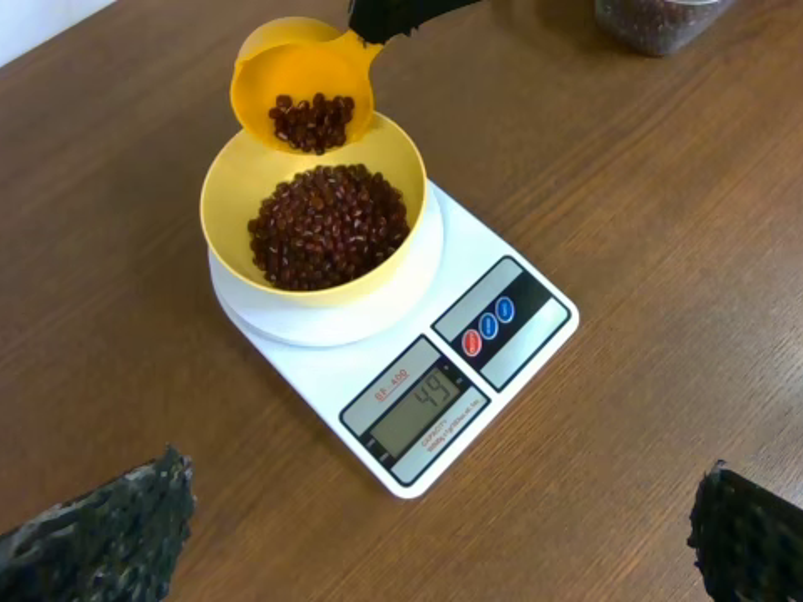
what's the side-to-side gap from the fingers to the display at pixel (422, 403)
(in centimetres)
Left: 1.6 centimetres
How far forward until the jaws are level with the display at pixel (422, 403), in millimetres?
179 millimetres
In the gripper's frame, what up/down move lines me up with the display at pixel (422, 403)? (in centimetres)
Down: 11.4 centimetres
